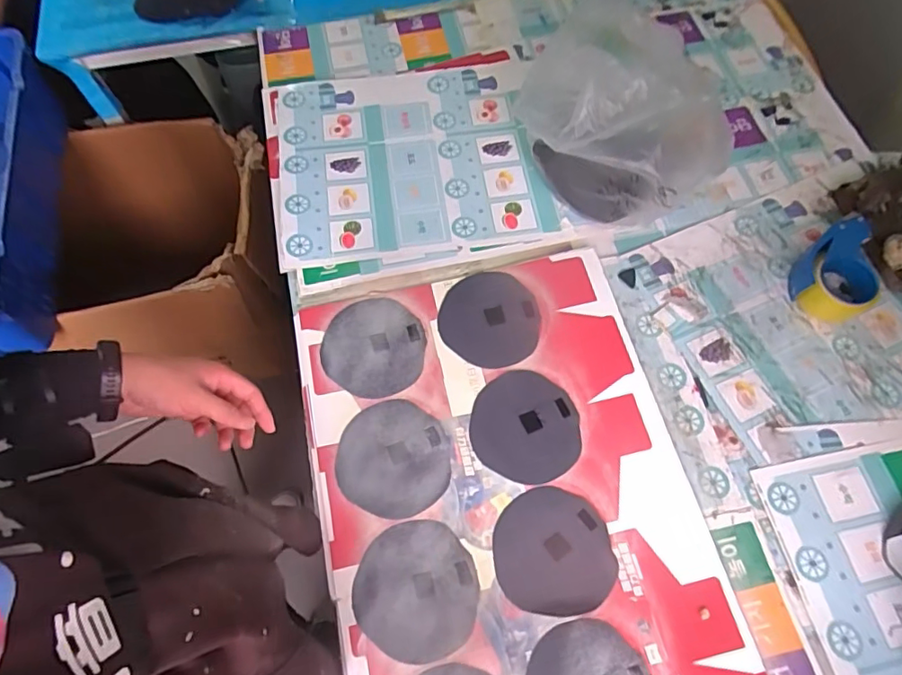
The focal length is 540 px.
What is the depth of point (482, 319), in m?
0.771
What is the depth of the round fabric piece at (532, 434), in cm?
71.9
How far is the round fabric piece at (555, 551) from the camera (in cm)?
65.0
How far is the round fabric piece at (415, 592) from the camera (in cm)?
63.9
